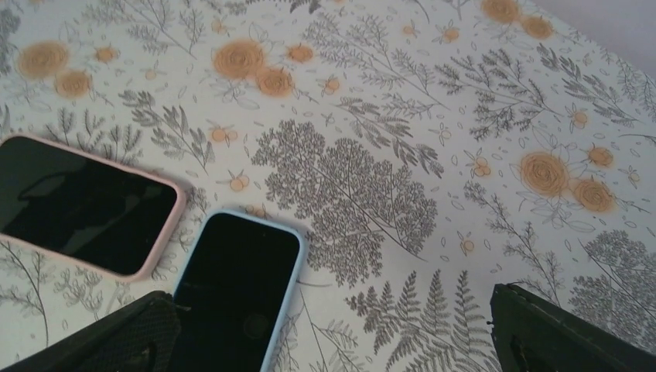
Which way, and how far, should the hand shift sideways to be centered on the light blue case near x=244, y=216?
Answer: Approximately 0.066m left.
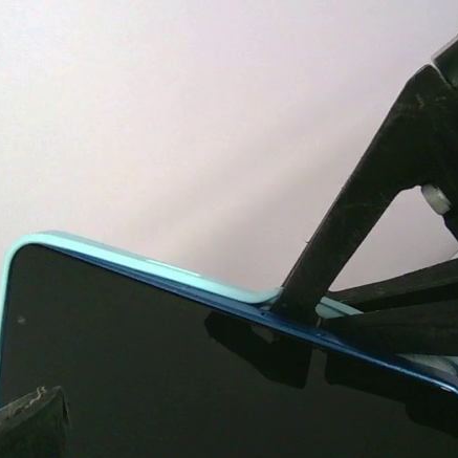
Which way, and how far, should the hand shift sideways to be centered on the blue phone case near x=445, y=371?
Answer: Approximately 0.041m right.
